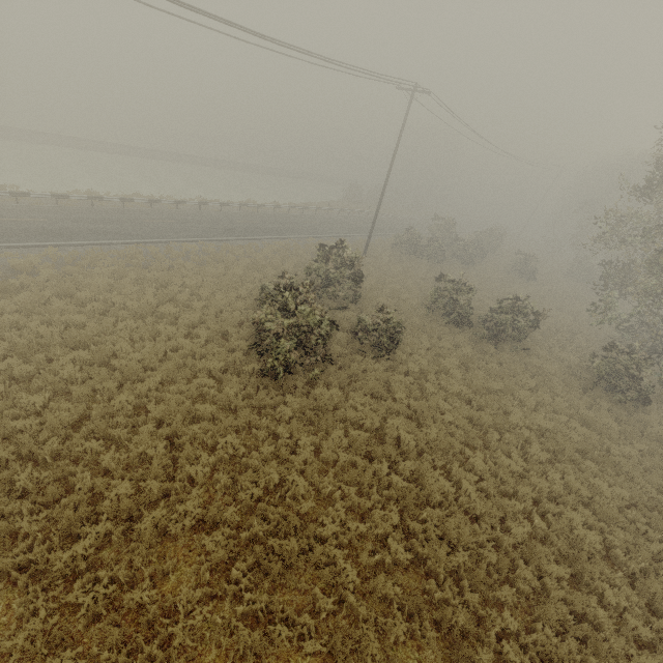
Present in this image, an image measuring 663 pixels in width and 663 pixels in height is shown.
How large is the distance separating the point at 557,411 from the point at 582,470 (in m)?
3.29

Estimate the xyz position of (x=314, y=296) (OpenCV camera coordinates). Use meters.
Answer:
(-0.60, -1.22, 11.67)

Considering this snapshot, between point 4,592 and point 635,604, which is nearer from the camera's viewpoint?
point 4,592

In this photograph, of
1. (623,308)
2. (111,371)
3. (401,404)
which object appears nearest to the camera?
(111,371)

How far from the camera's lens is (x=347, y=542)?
25.1 ft

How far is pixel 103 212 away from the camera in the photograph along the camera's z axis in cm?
2278

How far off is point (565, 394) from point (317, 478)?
42.8 ft

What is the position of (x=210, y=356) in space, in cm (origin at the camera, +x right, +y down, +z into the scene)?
(-441, 93, 1212)

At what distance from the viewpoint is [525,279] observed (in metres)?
32.8

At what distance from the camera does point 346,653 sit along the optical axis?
5.88m

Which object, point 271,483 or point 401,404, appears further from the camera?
point 401,404

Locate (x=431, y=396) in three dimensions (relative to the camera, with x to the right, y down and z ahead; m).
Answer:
(3.88, 2.51, 12.87)

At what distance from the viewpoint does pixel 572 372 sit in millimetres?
17859

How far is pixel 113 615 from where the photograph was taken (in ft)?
18.9

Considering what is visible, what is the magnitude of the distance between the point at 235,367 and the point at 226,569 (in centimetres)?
649

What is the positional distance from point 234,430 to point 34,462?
458 cm

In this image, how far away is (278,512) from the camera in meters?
7.83

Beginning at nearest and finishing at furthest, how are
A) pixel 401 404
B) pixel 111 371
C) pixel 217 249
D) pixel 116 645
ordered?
pixel 116 645 < pixel 111 371 < pixel 401 404 < pixel 217 249

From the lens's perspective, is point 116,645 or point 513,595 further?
point 513,595

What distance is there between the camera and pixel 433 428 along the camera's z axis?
36.4 ft
